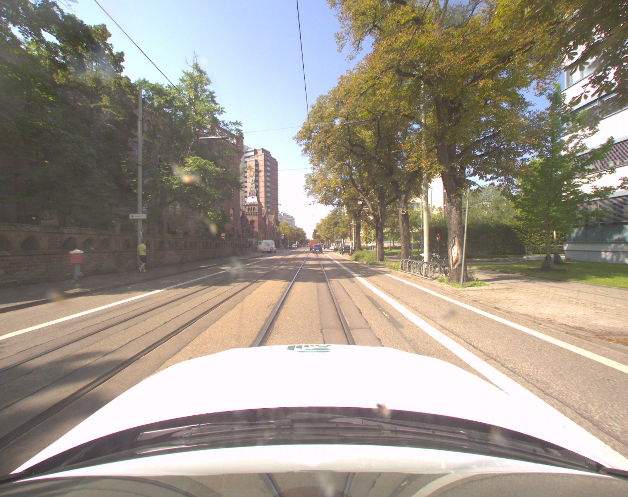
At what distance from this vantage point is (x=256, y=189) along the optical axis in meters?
72.2

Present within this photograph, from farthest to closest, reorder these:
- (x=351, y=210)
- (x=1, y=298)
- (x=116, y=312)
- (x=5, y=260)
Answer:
(x=351, y=210) → (x=5, y=260) → (x=1, y=298) → (x=116, y=312)

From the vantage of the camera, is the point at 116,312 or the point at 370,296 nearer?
the point at 116,312

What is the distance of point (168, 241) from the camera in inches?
762

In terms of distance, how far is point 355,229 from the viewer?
3991 cm

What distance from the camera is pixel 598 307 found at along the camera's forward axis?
642cm

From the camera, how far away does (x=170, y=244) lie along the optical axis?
19.6 metres

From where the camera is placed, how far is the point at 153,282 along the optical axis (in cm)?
1185

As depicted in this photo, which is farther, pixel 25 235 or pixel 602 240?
pixel 602 240

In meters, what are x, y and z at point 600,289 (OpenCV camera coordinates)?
(8.63, 1.23, 8.45)

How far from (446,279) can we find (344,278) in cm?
406

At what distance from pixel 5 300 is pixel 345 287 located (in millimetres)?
9940

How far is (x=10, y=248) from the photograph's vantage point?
9.10 metres

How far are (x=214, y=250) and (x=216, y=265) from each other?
6988mm

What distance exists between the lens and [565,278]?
1068cm

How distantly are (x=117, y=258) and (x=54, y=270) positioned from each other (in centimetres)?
354

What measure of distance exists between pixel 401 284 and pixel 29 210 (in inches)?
1351

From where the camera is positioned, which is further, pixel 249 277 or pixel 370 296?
pixel 249 277

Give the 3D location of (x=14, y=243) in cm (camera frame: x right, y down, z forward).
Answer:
(-1057, -16, 913)

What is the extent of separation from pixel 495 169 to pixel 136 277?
1638cm

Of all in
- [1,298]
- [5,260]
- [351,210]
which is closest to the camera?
[1,298]

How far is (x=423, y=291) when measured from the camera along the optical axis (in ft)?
29.1

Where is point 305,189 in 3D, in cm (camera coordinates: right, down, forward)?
(-107, -697, 3193)
